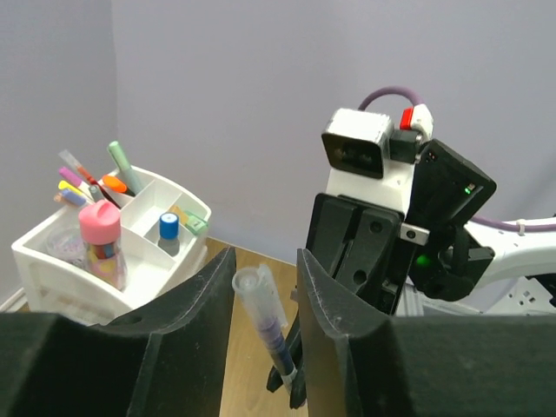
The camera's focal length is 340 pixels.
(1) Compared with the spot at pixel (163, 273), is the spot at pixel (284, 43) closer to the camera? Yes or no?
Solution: no
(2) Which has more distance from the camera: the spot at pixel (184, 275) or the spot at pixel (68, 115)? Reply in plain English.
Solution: Of the spot at pixel (68, 115) and the spot at pixel (184, 275), the one with the larger depth is the spot at pixel (68, 115).
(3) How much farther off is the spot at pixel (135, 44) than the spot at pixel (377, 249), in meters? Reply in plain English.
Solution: Relative to the spot at pixel (377, 249), the spot at pixel (135, 44) is further back by 0.475 m.
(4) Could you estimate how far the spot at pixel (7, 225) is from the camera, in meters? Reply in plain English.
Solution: The distance from the camera to the spot at pixel (7, 225) is 0.574 m.
